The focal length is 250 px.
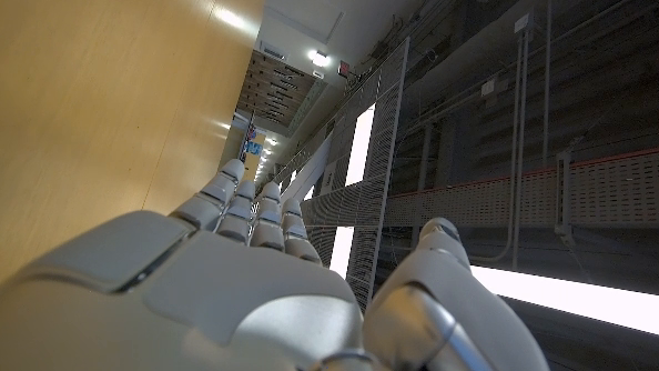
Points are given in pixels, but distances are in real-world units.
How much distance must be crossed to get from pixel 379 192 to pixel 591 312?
189.6cm

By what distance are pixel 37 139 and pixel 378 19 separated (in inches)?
183.32

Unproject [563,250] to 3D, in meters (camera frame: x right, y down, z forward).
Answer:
(1.531, 0.398, 1.714)

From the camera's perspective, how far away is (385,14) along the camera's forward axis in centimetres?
396.8

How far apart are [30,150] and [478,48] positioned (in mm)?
3338

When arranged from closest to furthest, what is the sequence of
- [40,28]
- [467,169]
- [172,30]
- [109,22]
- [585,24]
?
[40,28]
[109,22]
[172,30]
[585,24]
[467,169]

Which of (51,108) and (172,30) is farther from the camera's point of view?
(172,30)

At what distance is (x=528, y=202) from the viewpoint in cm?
181.7

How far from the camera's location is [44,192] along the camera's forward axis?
0.173 metres

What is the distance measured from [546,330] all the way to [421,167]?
2.031 m

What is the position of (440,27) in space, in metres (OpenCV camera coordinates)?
(1.646, -2.175, 3.828)

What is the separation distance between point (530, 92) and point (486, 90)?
13.70 inches

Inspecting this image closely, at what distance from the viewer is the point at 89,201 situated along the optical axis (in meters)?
0.231

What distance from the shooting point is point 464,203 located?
2.320 meters

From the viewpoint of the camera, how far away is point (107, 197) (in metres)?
0.264

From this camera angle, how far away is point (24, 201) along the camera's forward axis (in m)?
0.158

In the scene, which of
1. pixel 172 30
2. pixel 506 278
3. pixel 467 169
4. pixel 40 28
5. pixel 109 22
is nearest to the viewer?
pixel 40 28

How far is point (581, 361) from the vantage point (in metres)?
1.685

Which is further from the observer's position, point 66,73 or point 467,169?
point 467,169

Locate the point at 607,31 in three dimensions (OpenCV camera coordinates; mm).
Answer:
(2240, -1147, 2167)

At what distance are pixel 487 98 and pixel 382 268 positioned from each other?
209.0 centimetres

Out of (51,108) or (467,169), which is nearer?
(51,108)

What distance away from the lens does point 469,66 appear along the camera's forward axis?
2881 millimetres
